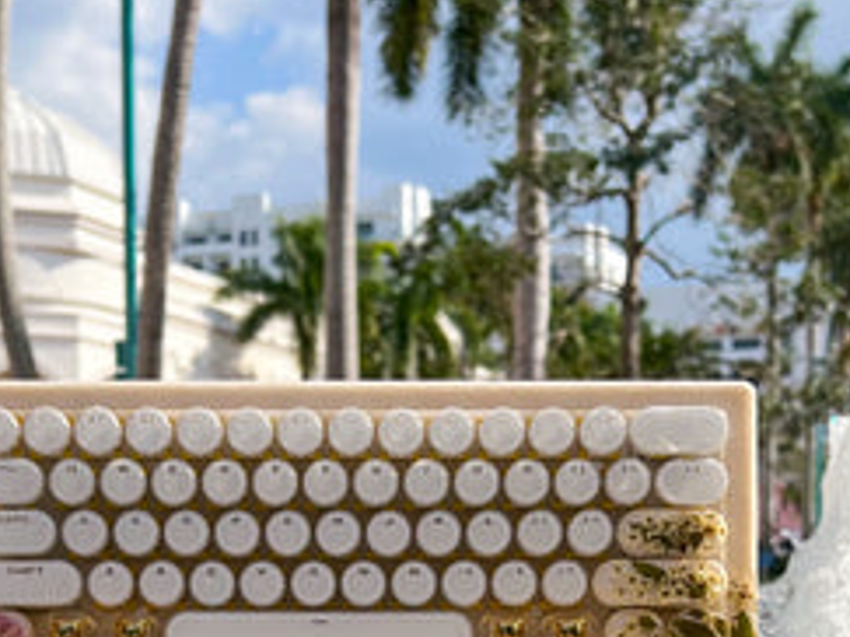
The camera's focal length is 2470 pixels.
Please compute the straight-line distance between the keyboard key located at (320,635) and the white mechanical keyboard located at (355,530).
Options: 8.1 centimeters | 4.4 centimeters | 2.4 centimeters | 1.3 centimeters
4.4 centimeters
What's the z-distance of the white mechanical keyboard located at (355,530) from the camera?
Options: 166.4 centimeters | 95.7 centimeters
95.7 centimeters
